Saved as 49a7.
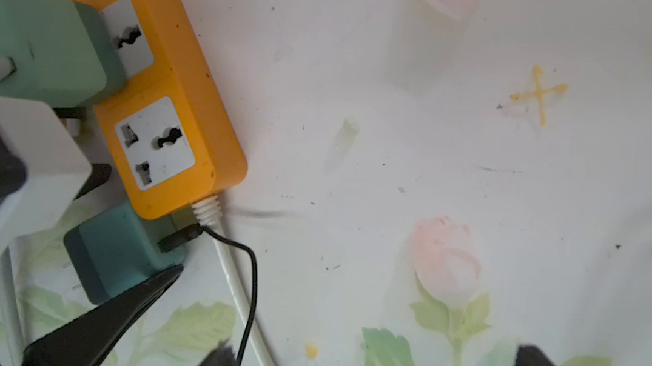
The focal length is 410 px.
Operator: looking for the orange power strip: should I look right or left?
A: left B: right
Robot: A
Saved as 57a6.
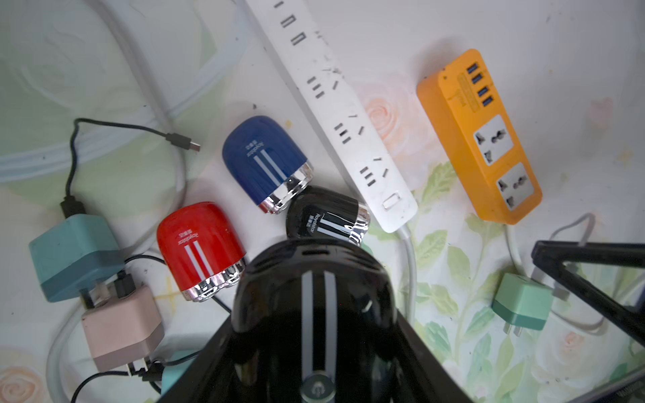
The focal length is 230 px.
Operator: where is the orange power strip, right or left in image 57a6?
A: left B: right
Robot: B
